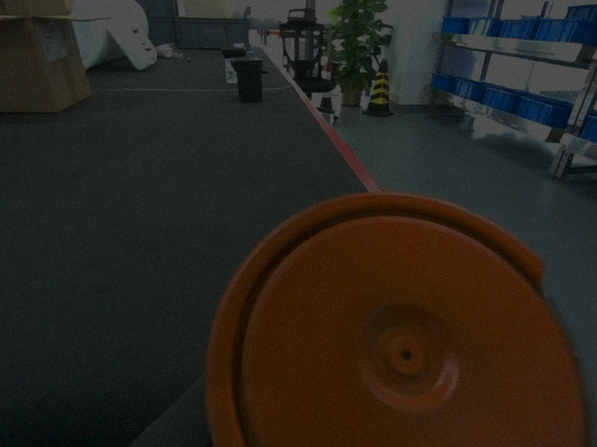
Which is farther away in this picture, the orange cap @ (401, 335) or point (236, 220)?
Point (236, 220)

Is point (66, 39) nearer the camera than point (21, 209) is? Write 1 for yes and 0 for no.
0

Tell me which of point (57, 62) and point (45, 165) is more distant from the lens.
Point (57, 62)

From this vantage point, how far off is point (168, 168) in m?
About 0.773 metres

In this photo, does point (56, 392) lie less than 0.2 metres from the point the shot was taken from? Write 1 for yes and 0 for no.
0

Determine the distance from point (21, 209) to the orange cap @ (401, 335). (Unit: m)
About 0.710 metres

